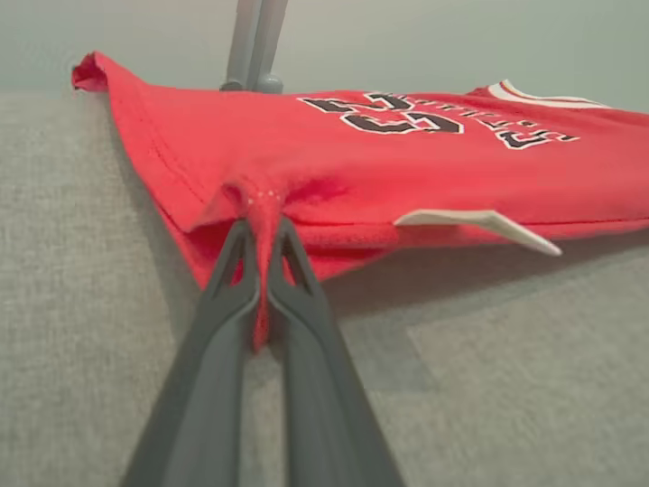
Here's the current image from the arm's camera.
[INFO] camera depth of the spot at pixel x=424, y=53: 69.7 cm
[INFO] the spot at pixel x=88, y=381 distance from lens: 11.5 cm
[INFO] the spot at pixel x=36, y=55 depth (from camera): 44.0 cm
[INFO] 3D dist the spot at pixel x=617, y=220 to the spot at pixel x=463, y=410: 12.5 cm
